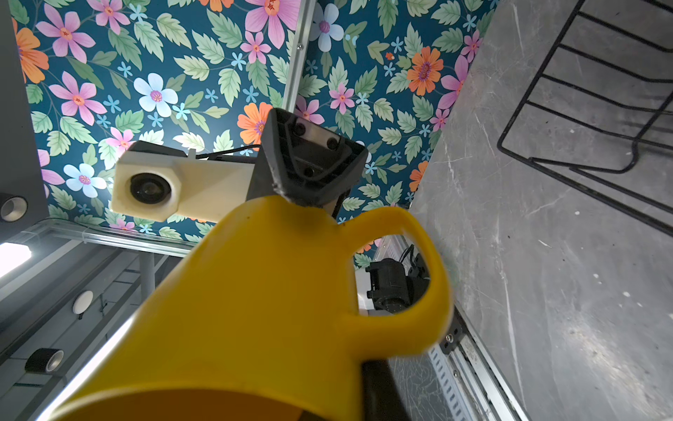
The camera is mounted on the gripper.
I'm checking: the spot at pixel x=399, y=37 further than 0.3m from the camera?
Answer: Yes.
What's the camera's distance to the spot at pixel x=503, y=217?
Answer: Around 0.386m.
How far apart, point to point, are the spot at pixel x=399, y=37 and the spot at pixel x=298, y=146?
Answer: Around 0.573m.
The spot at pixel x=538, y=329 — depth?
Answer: Around 0.305m.
